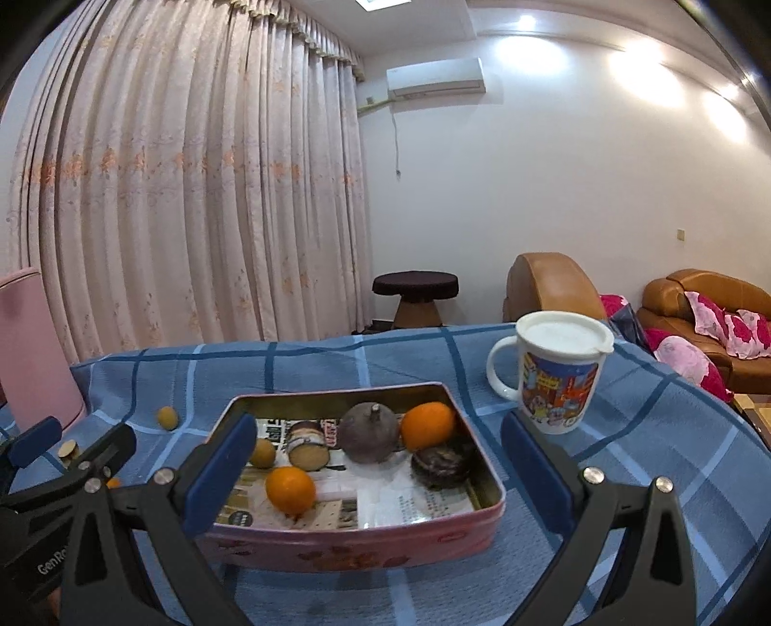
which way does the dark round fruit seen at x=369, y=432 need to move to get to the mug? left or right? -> Right
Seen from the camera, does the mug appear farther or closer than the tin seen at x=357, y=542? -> Farther
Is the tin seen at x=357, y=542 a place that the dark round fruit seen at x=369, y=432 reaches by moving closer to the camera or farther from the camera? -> Closer
